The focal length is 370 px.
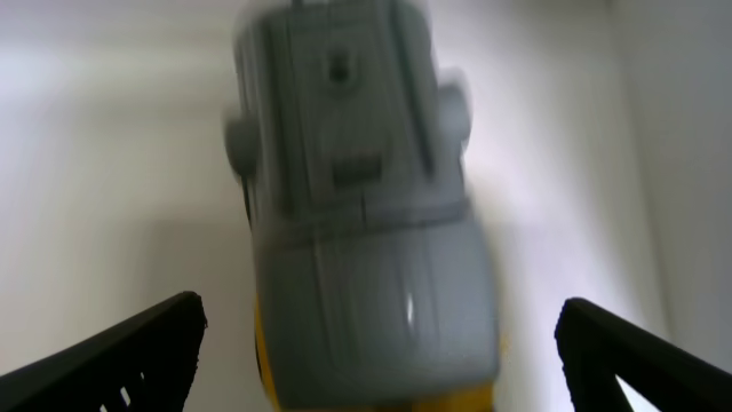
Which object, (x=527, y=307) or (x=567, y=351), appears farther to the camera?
(x=527, y=307)

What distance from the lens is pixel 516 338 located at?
0.207m

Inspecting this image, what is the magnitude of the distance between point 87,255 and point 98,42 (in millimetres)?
145

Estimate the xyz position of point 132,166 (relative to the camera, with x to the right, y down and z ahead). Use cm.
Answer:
(-14.0, -2.5, 22.7)

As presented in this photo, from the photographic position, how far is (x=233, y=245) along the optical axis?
8.55 inches

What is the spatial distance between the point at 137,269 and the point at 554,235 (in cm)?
24.5

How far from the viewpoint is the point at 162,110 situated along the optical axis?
23.6cm

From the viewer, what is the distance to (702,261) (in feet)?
0.686

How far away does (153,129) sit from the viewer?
23.3 centimetres

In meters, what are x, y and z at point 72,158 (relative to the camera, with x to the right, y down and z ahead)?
(-0.178, -0.030, 0.228)

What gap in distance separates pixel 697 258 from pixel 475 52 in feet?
0.582

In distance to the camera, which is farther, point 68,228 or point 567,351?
point 68,228

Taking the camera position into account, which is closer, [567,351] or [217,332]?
[567,351]

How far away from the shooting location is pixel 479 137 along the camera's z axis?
0.751 ft

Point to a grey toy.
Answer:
(356,218)

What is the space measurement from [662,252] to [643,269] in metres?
0.019

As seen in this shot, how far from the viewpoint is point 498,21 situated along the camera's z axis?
0.789 ft

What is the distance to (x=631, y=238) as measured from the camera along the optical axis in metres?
0.221
